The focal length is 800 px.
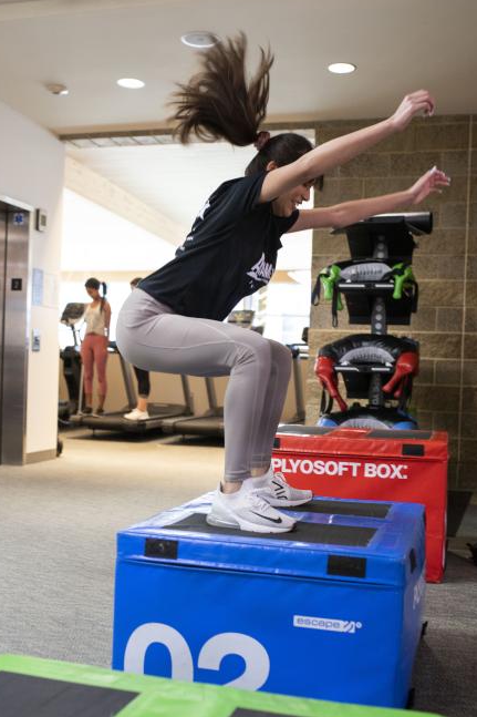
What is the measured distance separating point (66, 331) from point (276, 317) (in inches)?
195

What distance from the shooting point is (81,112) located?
21.5ft

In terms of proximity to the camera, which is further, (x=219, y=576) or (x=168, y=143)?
(x=168, y=143)

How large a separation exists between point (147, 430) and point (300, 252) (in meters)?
7.49

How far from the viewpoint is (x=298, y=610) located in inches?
69.4

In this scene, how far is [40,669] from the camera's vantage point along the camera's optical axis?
115cm

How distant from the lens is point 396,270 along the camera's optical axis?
501 centimetres

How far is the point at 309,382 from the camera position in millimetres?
6623

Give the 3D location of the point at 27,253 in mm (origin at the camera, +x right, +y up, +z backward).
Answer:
(-1757, 872, -6643)

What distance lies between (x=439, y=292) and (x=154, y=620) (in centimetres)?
490

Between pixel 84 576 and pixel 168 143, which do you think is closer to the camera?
pixel 84 576

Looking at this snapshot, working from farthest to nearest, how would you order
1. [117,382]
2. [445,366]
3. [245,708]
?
1. [117,382]
2. [445,366]
3. [245,708]

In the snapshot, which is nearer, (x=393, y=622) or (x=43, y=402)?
(x=393, y=622)

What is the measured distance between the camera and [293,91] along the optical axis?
235 inches

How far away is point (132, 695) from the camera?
1.07m

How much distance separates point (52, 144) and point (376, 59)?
310cm

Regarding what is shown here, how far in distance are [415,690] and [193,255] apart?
4.22 ft

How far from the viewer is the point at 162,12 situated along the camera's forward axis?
467cm

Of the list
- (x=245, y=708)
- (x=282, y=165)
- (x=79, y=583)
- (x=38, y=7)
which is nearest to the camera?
(x=245, y=708)

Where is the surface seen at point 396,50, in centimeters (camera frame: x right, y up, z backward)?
(101, 196, -515)

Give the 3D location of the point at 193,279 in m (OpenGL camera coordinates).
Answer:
(-0.12, 0.21, -2.14)

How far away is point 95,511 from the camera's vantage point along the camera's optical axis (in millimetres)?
4571

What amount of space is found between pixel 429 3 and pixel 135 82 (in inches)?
90.3
